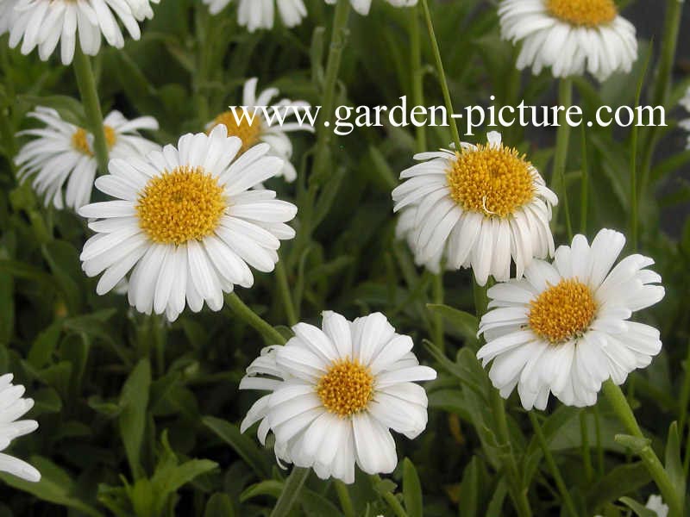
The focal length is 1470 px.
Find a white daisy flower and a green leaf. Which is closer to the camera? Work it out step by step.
White daisy flower: at (185, 223), depth ~ 27.0 cm
Green leaf: at (134, 414), depth ~ 32.8 cm
Comparison: 27.0 < 32.8
Answer: white daisy flower
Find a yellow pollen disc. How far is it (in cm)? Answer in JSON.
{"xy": [491, 180], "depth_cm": 27.1}
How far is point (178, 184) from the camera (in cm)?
27.6
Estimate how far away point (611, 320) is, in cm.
25.7
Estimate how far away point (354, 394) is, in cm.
25.6
